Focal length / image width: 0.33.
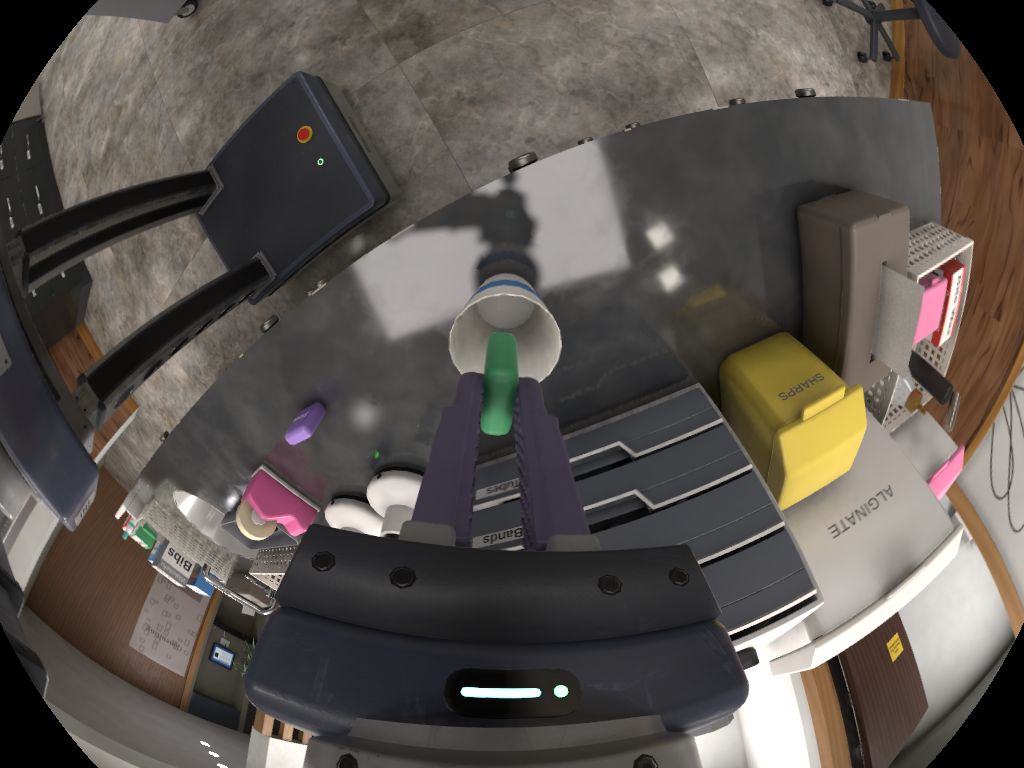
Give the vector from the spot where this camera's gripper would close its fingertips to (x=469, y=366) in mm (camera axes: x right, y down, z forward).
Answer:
(-22, -15, 55)

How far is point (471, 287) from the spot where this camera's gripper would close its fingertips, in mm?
121

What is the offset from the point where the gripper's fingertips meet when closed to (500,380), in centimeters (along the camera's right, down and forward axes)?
(0.1, -0.5, -1.9)

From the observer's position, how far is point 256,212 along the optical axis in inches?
26.90

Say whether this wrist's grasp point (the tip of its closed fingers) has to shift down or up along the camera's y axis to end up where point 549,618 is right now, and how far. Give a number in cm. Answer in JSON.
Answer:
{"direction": "down", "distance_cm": 3.5}

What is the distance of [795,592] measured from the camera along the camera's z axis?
5.02 inches

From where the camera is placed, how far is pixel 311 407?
30.9 centimetres

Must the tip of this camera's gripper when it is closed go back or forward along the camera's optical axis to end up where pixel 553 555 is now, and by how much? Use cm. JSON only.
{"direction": "back", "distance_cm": 10.9}

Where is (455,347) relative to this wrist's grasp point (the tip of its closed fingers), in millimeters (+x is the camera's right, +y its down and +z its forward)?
(-29, -26, 43)

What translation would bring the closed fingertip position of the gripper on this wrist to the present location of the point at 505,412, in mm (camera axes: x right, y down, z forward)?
(3, 10, -9)

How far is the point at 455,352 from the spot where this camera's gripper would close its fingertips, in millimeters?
56

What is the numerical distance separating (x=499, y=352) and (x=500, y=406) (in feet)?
0.084

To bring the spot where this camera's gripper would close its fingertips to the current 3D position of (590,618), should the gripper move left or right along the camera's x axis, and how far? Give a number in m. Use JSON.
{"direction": "right", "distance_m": 0.020}

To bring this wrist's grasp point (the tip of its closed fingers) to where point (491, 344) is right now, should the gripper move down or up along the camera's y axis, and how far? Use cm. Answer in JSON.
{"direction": "up", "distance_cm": 2.3}

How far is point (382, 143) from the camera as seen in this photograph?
821mm

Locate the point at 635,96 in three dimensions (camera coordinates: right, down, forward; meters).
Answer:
(0.380, -0.886, 0.736)

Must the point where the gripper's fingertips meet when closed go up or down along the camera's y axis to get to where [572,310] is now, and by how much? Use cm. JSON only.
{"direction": "up", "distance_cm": 6.3}

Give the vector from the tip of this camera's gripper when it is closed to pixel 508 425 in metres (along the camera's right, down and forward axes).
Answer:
(0.005, 0.017, -0.002)
